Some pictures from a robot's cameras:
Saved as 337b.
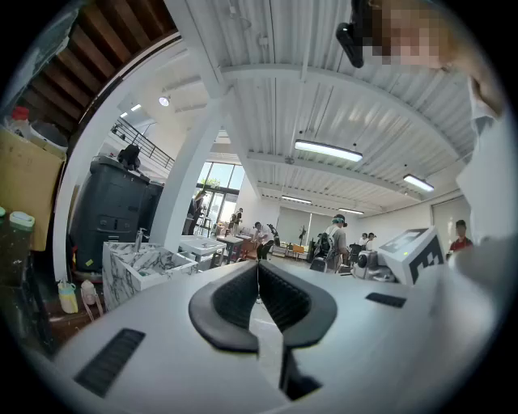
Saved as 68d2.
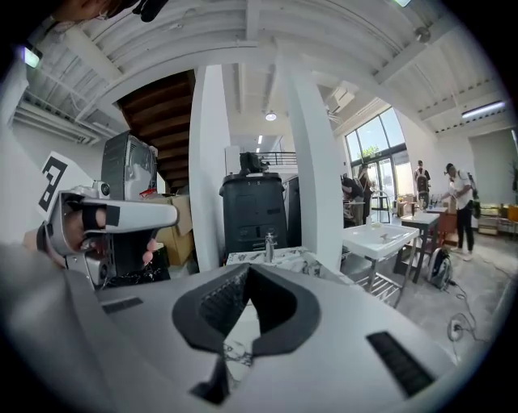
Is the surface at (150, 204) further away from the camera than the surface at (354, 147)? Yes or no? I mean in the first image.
No.
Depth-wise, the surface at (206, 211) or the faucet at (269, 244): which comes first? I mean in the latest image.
The faucet at (269, 244).
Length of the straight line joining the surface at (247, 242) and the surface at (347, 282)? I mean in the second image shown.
2.5 ft.
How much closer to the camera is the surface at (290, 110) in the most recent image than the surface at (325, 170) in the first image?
5.4 ft.
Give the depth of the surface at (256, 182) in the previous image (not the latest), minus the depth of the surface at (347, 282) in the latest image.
13.2 ft.
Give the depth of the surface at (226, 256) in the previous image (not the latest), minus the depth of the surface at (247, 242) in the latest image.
4.6 ft.
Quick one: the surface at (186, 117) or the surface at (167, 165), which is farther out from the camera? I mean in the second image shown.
The surface at (167, 165).
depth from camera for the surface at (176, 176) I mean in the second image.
7.6 ft.
